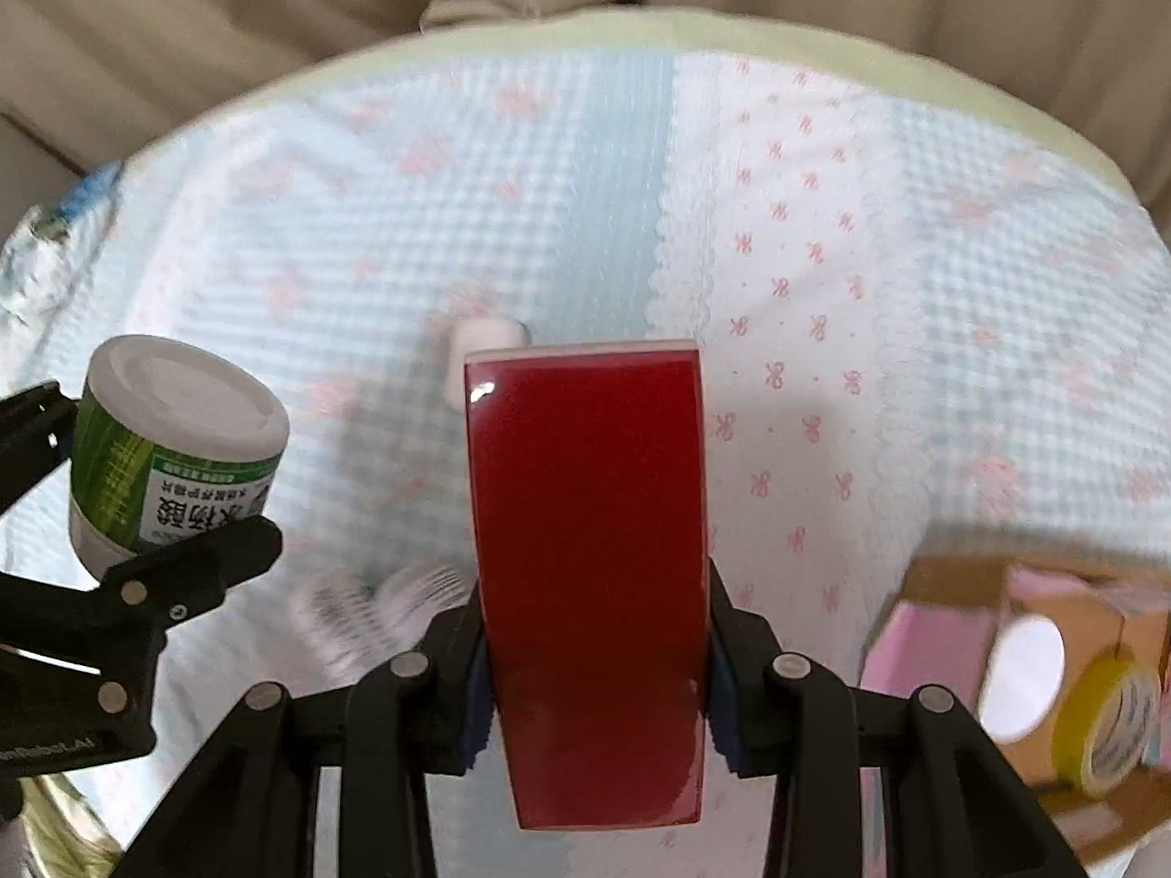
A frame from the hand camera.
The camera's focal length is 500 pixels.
(1) open gripper how much for the glossy red box in mm? No need to be exact. Return JSON.
Solution: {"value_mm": 39}
(2) How far back from the lens is the glossy red box in mm? No need to be exact. Return JSON.
Solution: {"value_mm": 83}
(3) Between the glossy red box @ column 590, row 540 and the bed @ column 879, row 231, what's the distance in mm? No need to be exact. Return JSON.
Solution: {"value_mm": 311}
